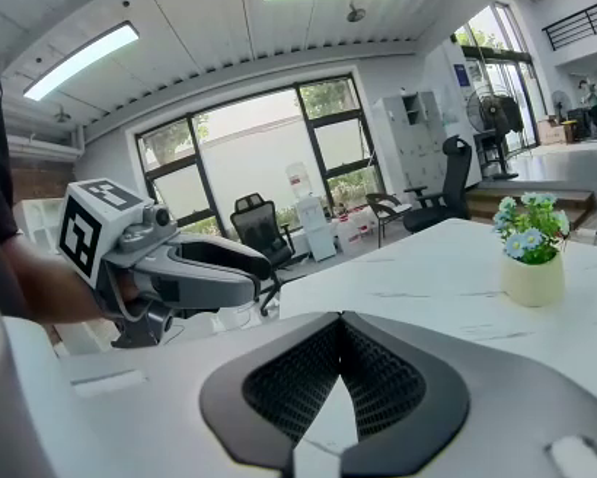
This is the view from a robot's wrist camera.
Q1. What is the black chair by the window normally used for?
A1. Sitting on

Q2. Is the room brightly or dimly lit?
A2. The room is brightly lit, with daylight from the windows and a ceiling light on.

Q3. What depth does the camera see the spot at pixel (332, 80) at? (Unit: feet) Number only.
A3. 9.6

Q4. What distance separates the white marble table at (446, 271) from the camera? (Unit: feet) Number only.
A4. 1.5

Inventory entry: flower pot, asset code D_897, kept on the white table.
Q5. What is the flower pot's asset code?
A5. D_897

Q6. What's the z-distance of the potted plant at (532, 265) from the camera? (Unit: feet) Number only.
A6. 0.8

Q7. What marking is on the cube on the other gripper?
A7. Black-and-white square marker patterns

